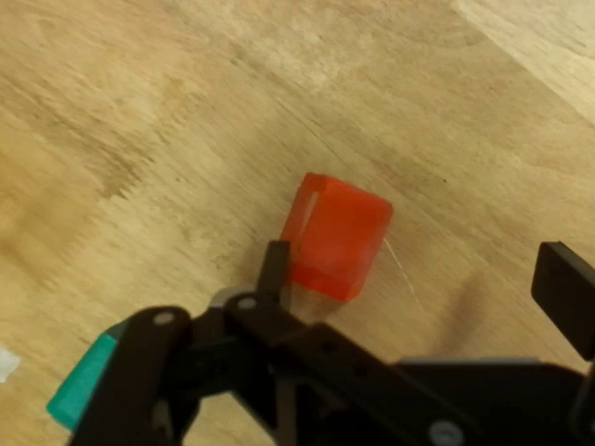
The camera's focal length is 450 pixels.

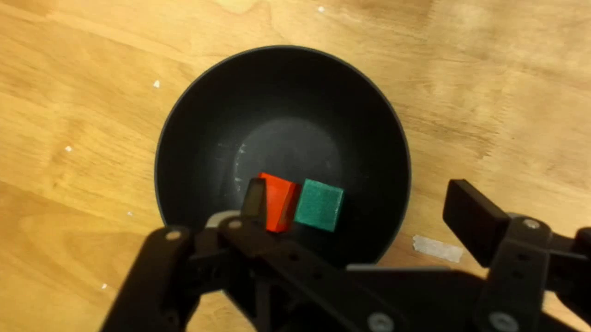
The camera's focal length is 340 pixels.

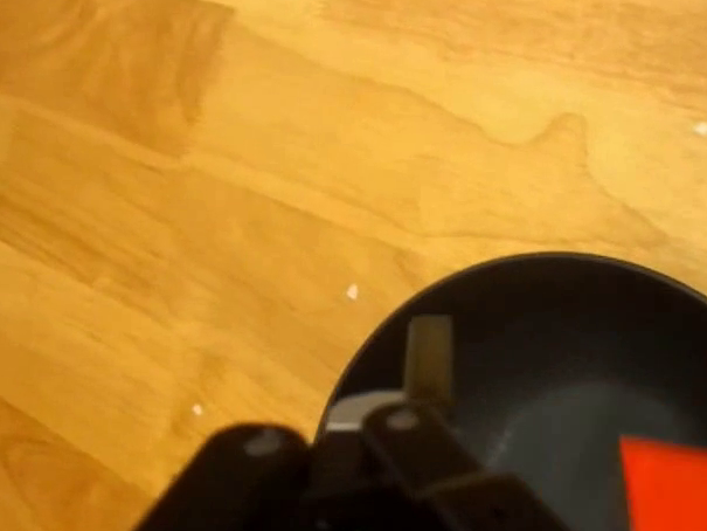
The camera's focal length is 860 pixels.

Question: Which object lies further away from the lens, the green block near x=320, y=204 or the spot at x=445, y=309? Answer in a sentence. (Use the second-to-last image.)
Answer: The green block near x=320, y=204 is further away.

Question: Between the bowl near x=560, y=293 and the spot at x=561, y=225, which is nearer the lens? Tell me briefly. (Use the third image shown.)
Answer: The bowl near x=560, y=293, it seems.

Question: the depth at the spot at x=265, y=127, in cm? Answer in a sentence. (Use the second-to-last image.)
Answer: The depth is 29 centimeters.

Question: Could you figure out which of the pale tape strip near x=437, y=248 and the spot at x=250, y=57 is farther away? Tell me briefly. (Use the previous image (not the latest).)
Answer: The pale tape strip near x=437, y=248, by depth.

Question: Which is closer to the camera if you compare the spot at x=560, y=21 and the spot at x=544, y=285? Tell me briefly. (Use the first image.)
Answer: Going with the spot at x=544, y=285.

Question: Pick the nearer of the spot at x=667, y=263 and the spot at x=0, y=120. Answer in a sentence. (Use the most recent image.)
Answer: The spot at x=667, y=263 is closer.

